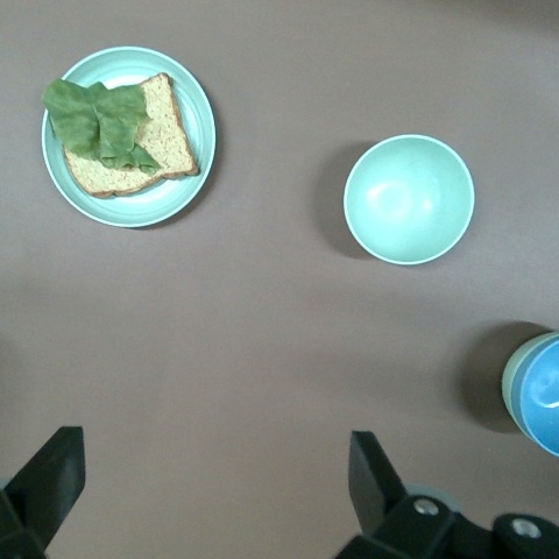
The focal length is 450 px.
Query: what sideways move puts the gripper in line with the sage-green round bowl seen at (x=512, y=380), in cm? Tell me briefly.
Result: 30.1cm right, roughly.
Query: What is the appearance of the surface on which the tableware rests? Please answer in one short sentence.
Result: The tableware rests on a plain, greyish-brown surface.
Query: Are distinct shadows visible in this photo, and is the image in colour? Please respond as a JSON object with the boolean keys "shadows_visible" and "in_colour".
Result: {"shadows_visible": true, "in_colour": true}
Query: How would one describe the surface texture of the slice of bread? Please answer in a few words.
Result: Porous and speckled
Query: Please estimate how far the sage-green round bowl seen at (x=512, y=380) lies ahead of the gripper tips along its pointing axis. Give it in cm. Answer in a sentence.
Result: That'd be 32.0cm.
